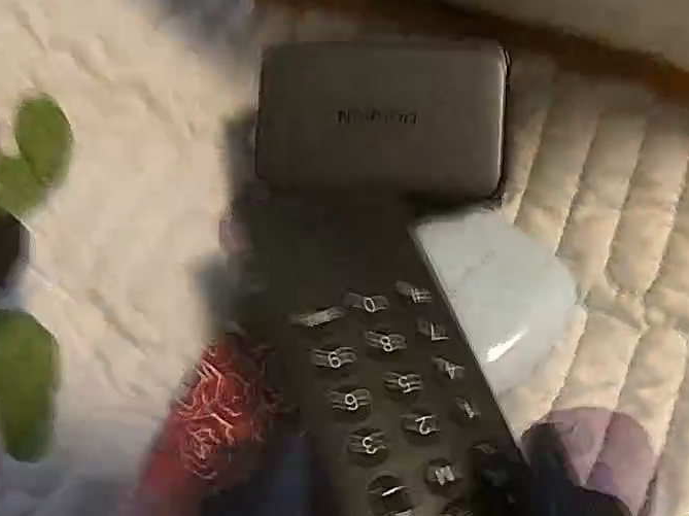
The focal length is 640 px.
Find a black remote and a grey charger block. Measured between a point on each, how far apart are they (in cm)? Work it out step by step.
Black remote: at (415, 453), depth ~ 12.1 cm
Grey charger block: at (380, 125), depth ~ 15.2 cm
Offset in the image plane ~ 7.2 cm
Depth offset = 15.2 - 12.1 = 3.1 cm
Distance = sqrt(offset in the image plane**2 + depth offset**2) = sqrt(7.2**2 + 3.1**2) = 7.8 cm
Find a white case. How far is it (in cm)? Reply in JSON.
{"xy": [500, 288], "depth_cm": 15.2}
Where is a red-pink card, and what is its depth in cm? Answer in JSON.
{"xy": [220, 413], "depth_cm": 13.6}
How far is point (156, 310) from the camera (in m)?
0.154
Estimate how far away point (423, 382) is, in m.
0.128
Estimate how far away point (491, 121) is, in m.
0.149
